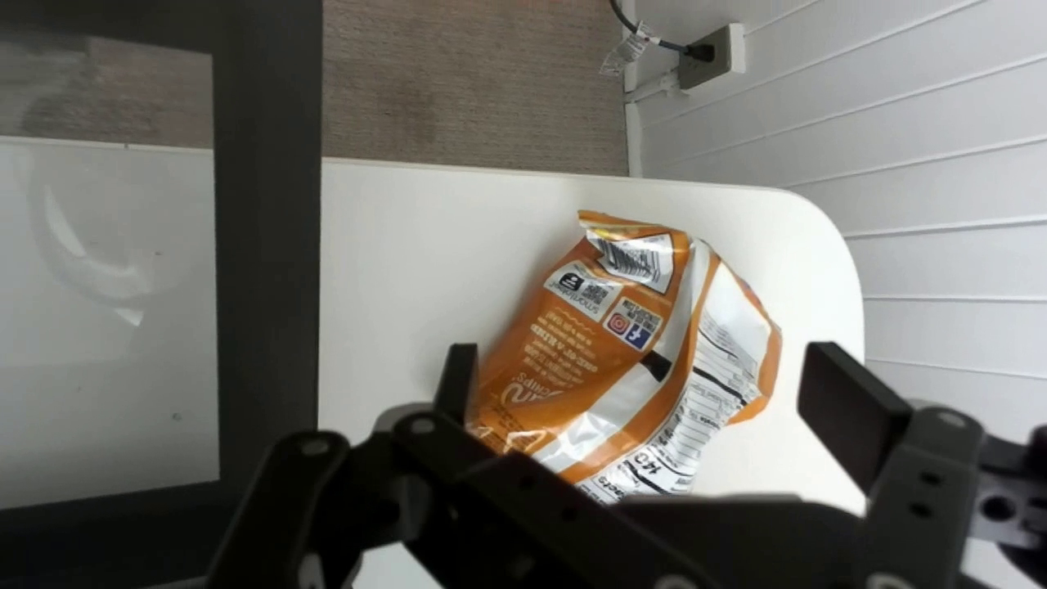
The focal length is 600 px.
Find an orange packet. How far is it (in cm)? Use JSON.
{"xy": [564, 336], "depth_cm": 25.2}
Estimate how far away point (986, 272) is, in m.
0.711
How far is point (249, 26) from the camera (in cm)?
15.8
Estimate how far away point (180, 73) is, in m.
0.158
